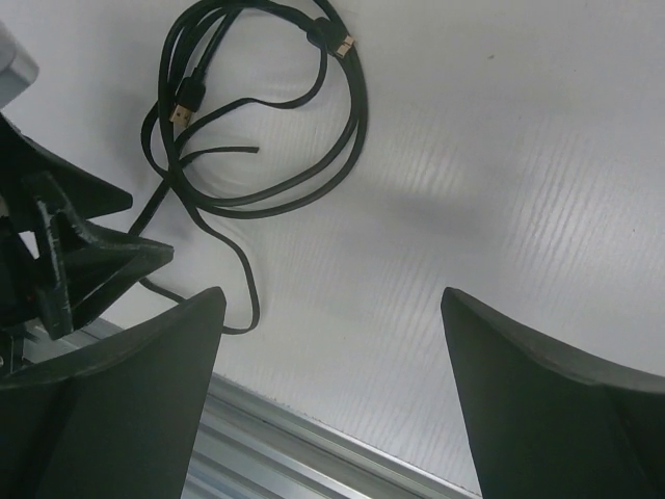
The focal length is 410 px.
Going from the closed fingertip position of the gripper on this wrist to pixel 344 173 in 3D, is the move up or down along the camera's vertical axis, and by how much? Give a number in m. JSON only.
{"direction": "up", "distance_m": 0.068}

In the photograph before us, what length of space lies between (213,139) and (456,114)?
0.16 meters

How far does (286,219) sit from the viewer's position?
0.27m

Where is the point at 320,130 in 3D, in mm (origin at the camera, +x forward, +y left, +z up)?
(254, 8, 78)

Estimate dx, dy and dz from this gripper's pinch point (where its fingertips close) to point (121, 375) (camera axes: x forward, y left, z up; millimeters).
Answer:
(-69, 41, -6)

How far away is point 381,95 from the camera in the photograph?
239 mm

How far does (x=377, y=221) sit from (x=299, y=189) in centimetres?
5.6

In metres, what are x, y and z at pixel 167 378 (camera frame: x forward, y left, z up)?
(0.102, 0.042, -0.031)

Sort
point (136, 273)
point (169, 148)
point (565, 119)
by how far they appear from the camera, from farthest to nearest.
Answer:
point (169, 148) > point (136, 273) > point (565, 119)

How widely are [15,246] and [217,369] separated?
16.6 centimetres

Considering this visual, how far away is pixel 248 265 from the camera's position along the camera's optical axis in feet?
0.94

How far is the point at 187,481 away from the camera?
347 millimetres

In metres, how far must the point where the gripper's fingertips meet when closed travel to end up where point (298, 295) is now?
0.13

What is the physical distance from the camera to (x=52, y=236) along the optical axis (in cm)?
17.6

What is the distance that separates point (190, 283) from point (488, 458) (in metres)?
0.25

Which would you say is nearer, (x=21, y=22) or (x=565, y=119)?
(x=565, y=119)

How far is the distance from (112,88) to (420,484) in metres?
0.36

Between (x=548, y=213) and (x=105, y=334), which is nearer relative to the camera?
(x=548, y=213)

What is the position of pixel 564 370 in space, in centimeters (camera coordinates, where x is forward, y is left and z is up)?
(7.6, -4.4, -2.2)

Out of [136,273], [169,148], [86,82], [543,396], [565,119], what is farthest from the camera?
[86,82]

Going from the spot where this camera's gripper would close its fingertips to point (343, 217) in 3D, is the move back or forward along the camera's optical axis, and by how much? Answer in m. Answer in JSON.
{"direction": "forward", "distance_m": 0.111}

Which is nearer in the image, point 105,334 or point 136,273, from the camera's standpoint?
point 136,273

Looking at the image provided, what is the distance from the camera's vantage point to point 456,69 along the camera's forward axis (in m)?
0.22

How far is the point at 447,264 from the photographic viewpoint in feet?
0.81

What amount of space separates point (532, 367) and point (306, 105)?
8.51 inches

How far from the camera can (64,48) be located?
0.31 m

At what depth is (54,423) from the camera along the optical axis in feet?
0.20
